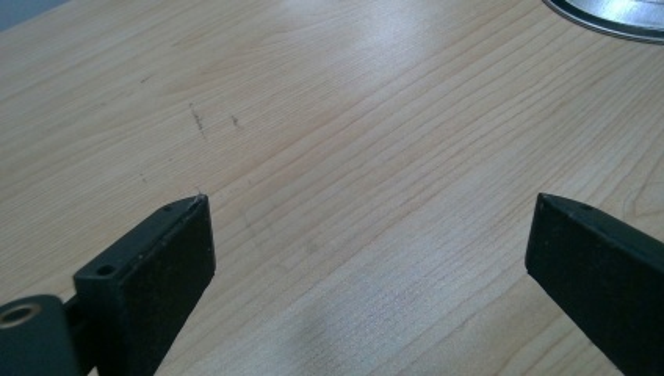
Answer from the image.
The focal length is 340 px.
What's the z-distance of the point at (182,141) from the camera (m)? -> In this image, the depth of the point at (182,141) is roughly 0.21 m.
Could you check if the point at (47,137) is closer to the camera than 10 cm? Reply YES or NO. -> NO.
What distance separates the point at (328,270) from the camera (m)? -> From the viewpoint of this photo, the point at (328,270) is 0.15 m away.
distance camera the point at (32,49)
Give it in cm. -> The point at (32,49) sits 31 cm from the camera.
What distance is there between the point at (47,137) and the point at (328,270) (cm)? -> The vector from the point at (47,137) to the point at (328,270) has a length of 23 cm.
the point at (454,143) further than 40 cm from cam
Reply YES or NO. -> NO.
